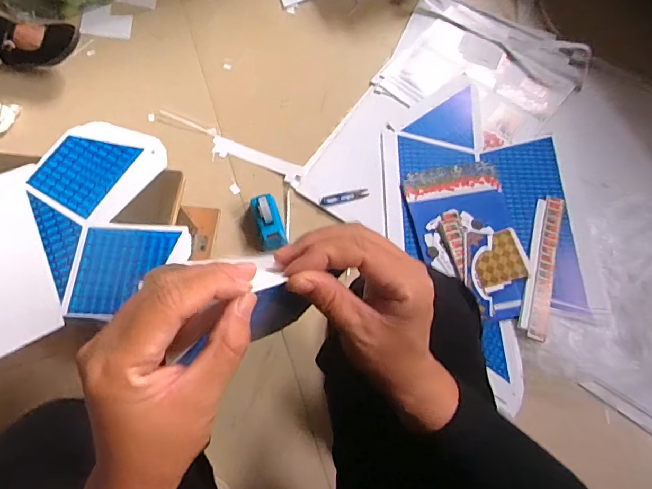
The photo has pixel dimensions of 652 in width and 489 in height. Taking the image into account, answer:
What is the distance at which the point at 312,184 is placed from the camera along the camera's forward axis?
2.978ft

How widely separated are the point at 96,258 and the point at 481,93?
0.896 metres

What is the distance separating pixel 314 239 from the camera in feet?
0.854

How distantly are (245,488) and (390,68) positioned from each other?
36.99 inches

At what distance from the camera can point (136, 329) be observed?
20.2 cm

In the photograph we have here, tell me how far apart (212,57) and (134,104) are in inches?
8.83

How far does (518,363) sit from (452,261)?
21.7cm

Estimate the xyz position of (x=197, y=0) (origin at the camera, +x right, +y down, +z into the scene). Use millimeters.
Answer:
(-346, -655, 1063)

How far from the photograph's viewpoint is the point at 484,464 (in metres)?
0.368

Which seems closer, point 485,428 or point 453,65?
point 485,428

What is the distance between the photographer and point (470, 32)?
3.524 ft

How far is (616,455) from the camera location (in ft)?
2.797

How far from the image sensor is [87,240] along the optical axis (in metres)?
0.523

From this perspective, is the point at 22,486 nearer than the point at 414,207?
Yes

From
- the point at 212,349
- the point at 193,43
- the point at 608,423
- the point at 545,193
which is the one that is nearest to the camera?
the point at 212,349

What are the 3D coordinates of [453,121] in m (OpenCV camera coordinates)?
(0.295, -0.289, 0.969)

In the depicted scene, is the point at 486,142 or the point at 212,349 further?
the point at 486,142

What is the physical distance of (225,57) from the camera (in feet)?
3.319

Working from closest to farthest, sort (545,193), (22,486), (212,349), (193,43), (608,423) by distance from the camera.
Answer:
(212,349) → (22,486) → (608,423) → (545,193) → (193,43)

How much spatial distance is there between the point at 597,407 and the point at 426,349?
729mm

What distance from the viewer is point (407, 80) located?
100.5cm

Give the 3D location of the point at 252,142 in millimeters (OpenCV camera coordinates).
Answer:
(-173, -241, 959)

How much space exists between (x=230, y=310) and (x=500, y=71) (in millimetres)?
1050
